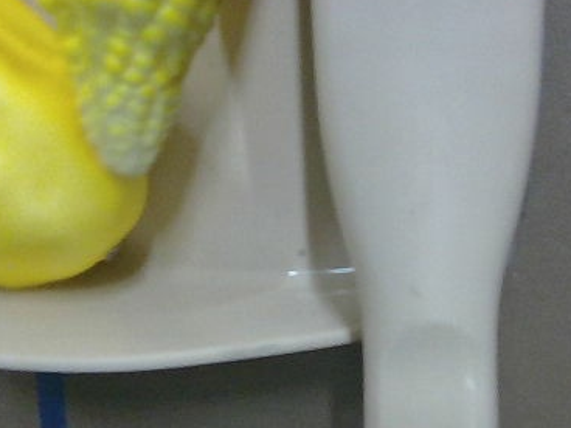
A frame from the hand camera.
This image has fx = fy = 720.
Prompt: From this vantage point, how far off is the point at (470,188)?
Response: Roughly 0.130 meters.

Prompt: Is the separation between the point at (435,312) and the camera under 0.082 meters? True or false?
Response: False.

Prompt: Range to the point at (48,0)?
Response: Roughly 0.156 meters.

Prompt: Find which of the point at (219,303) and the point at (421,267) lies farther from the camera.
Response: The point at (219,303).

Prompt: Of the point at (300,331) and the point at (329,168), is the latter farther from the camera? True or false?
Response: False.

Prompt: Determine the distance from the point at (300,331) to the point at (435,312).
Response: Roughly 0.048 meters.

